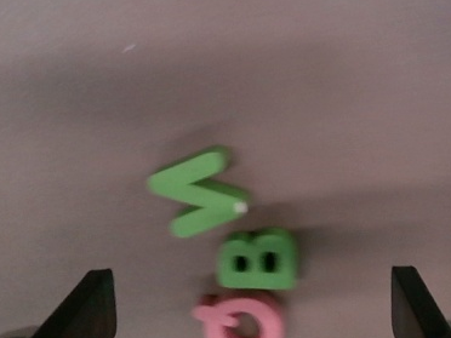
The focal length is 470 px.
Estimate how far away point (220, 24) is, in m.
0.18
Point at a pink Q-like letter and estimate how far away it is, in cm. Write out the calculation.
Pixel: (217, 311)
Edge pixels: (204, 332), (283, 322)
Size in the image = √((283 - 204)² + (332 - 322)²) = 80 px
Actual size ≈ 3.5 cm
Depth = focal length · actual size / size in the image = 470 · 3.5 / 80 = 20.6 cm
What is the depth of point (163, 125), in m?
0.19
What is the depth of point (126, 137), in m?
0.19
